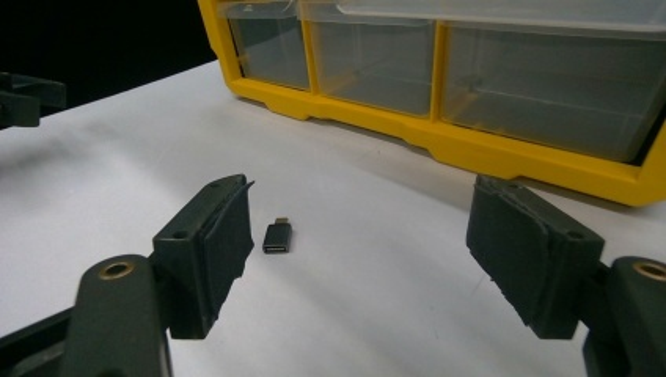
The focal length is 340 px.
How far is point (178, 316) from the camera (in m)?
0.07
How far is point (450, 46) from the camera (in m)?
0.22
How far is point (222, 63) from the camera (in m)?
0.39
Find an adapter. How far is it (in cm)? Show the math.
Location: (278, 236)
Endpoints: (266, 236), (291, 236)
Apparent size = 291 − 266 = 25 px
Actual size ≈ 1.5 cm
Distance from the camera = focal length × actual size / apparent size = 340 × 1.5 / 25 = 20.4 cm
